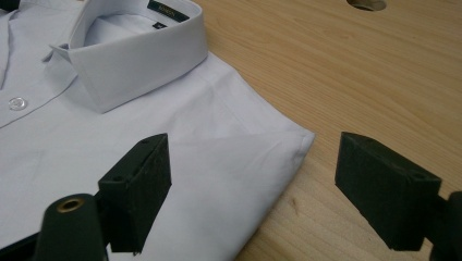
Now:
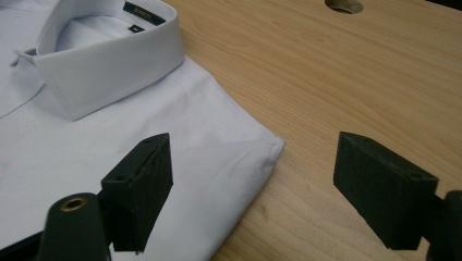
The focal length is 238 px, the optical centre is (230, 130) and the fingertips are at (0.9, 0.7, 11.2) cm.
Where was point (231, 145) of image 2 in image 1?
[259, 137]
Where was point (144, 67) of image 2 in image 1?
[170, 62]
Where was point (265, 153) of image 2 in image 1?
[295, 145]
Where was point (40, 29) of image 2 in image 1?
[72, 25]
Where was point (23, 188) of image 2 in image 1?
[57, 176]
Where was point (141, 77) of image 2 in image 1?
[167, 71]
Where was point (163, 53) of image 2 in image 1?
[188, 49]
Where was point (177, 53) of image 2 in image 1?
[201, 49]
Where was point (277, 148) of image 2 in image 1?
[307, 139]
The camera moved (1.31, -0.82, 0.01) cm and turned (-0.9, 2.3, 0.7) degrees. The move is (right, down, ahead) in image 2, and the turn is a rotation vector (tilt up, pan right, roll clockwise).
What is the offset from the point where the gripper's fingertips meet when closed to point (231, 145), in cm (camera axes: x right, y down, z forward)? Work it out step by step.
In image 1: (259, 137)
Lens distortion: small
Corrected for the turn = (259, 137) rotated by (0.9, -2.3, -0.7) degrees = (249, 133)
Shift in x = 249 − 231 = 18 px
Pixels from centre = 249 − 230 = 19 px
Depth = (focal length × move right − pixels from centre × move ahead) / shift = (238 × 1.31 − 19 × 0.01) / 18 = (311.78 − 0.19) / 18 = 311.59 / 18 = 17.3 cm
Right of the camera = (x − centre x) × depth / focal length = (231 − 230) × 17.3 / 238 = 0.1 cm
Down from the camera = (y − centre y) × depth / focal length = (145 − 130) × 17.3 / 238 = 1.1 cm
From the fingertips = (right, down, depth) − fingertips = (0.1, 1.1, 17.3) − (0.9, 0.7, 11.2) = (-0.8, 0.4, 6.1) cm
Between the fingers? no
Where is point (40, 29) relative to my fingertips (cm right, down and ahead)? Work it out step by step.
In image 1: (72, 25)
Lens distortion: small
Corrected for the turn = (72, 25) rotated by (0.9, -2.3, -0.7) degrees = (55, 20)
Shift in x = 55 − 40 = 15 px
Pixels from centre = 55 − 230 = -175 px
Depth = (focal length × move right − pixels from centre × move ahead) / shift = (238 × 1.31 − (-175) × 0.01) / 15 = (311.78 − (-1.75)) / 15 = 313.53 / 15 = 20.9 cm
Right of the camera ≈ -16.9 cm
Down from the camera ≈ -8.9 cm
From the fingertips = (right, down, depth) − fingertips = (-16.9, -8.9, 20.9) − (0.9, 0.7, 11.2) = (-17.8, -9.6, 9.7) cm
Between the fingers? no
